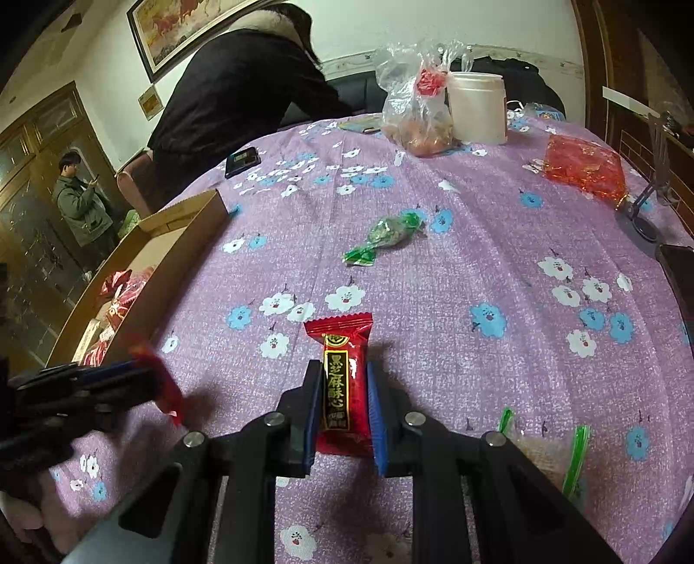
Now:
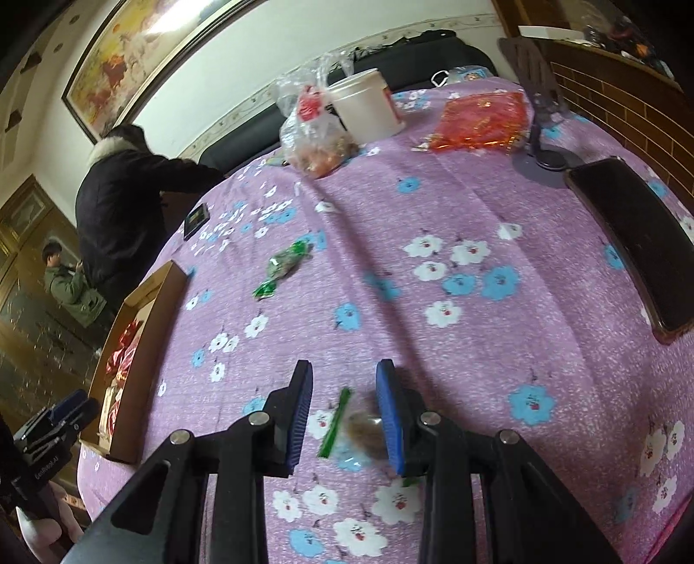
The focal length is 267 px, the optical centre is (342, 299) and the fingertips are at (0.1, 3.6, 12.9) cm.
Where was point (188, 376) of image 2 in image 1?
[218, 338]
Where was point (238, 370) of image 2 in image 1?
[314, 351]
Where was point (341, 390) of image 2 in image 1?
[483, 408]
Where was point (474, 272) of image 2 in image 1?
[602, 310]
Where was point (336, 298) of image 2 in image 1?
[468, 293]
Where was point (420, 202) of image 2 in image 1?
[545, 222]
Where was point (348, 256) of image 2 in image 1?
[498, 250]
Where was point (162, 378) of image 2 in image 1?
[173, 330]
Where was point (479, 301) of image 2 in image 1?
[608, 340]
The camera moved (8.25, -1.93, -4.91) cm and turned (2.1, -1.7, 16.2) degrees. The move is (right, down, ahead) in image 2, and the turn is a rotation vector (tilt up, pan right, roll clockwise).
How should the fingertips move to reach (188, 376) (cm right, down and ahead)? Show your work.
Same point in image 1: (218, 338)
Lens distortion: too large to triangulate
Depth by eye ≈ 22.9 cm
Right of the camera ≈ -15.5 cm
Down from the camera ≈ 7.8 cm
Offset = (right, down, depth) − fingertips = (-15.5, 7.8, 22.9) − (0.1, 3.6, 12.9) = (-15.6, 4.2, 10.0) cm
Would closing now pinch that exact spot? no
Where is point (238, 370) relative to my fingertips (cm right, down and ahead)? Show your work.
Same point in image 1: (314, 351)
Lens distortion: too large to triangulate
Depth by eye ≈ 20.1 cm
Right of the camera ≈ -8.5 cm
Down from the camera ≈ 5.8 cm
Offset = (right, down, depth) − fingertips = (-8.5, 5.8, 20.1) − (0.1, 3.6, 12.9) = (-8.6, 2.2, 7.2) cm
Would closing now pinch that exact spot? no
